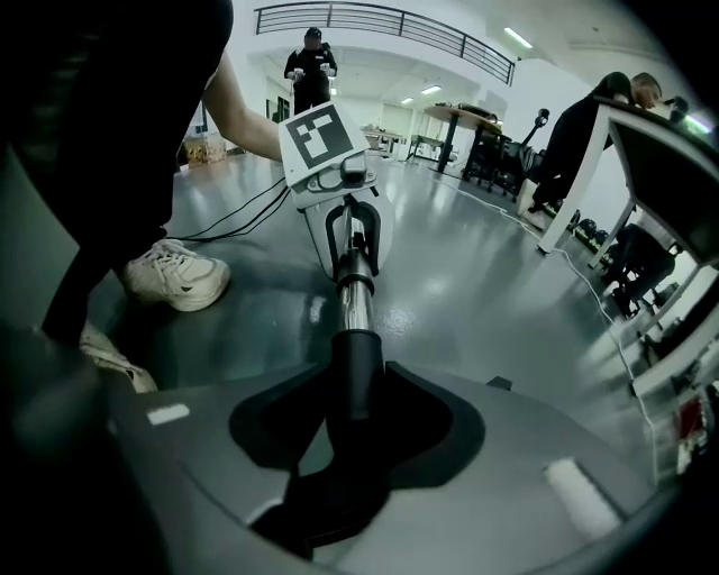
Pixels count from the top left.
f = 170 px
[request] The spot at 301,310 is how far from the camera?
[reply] About 24.7 cm.
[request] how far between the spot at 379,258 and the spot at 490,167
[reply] About 252.8 cm.
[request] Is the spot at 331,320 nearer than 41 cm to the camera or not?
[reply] Yes.
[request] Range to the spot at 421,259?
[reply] About 37.2 cm.
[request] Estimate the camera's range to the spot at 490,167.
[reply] About 157.8 cm.
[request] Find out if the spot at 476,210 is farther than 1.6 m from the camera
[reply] No.
